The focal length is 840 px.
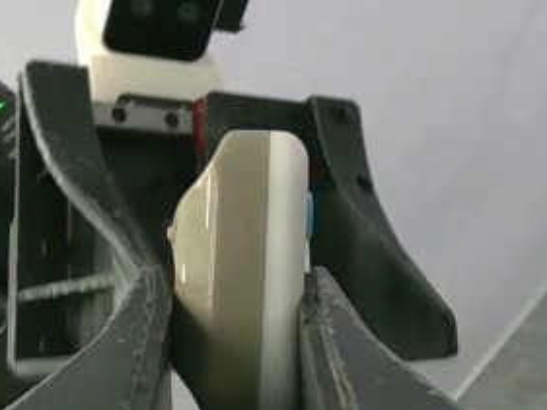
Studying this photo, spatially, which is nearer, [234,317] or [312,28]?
[234,317]

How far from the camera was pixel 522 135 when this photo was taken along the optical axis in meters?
0.829

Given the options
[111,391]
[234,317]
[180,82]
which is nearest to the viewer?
[111,391]

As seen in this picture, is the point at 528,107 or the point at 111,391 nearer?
the point at 111,391

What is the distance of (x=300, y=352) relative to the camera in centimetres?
12.5

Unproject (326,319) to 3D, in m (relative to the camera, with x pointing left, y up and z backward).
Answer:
(-0.007, -0.016, -0.117)

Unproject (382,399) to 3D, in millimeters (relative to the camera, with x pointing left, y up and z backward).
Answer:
(-11, -20, -89)

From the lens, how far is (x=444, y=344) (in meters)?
0.240

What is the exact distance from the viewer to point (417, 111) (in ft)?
2.679

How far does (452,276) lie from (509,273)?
5.8cm

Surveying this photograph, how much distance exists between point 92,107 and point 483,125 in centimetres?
61.7

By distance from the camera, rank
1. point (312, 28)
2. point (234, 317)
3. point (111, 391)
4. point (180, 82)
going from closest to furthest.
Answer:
1. point (111, 391)
2. point (234, 317)
3. point (180, 82)
4. point (312, 28)

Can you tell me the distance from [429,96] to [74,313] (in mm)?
617

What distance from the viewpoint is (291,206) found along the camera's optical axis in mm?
129

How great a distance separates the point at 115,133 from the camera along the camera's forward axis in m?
0.297

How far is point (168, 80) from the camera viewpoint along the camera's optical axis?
0.321 m

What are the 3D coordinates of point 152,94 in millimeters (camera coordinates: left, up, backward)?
(45, 42, -314)

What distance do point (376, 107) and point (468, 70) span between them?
0.313 ft

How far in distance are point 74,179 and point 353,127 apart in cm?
12.0

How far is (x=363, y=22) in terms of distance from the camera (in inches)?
31.38

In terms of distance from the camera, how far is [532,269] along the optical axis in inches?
33.63

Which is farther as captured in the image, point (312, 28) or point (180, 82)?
point (312, 28)

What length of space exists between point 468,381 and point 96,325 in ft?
2.070
